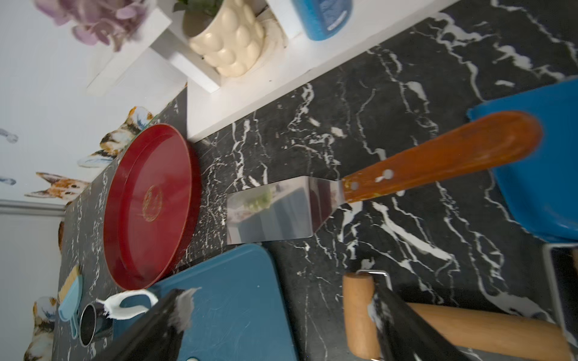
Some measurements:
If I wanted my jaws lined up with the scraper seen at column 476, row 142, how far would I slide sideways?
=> I'd say 10.4 centimetres to the right.
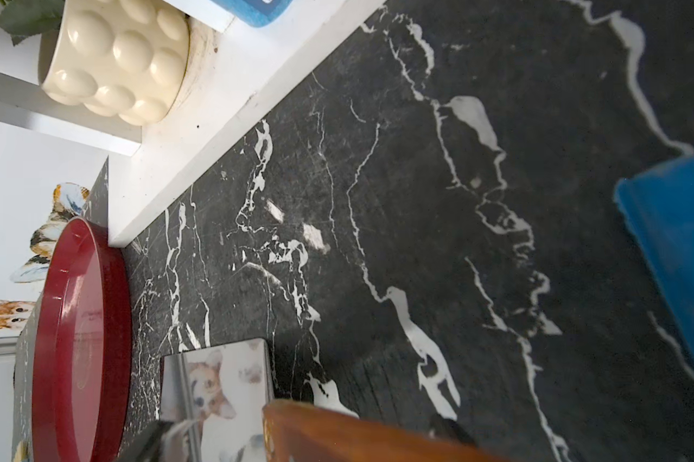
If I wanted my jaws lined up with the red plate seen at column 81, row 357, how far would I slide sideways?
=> I'd say 27.0 centimetres to the left.
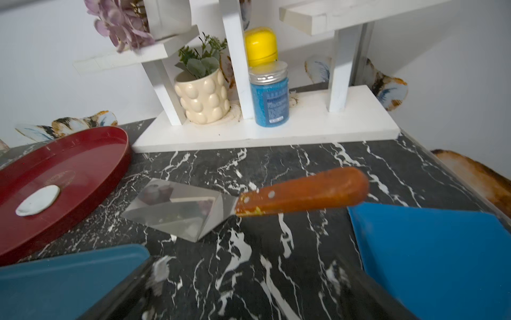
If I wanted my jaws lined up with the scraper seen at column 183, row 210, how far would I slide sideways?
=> I'd say 9.1 centimetres to the left.
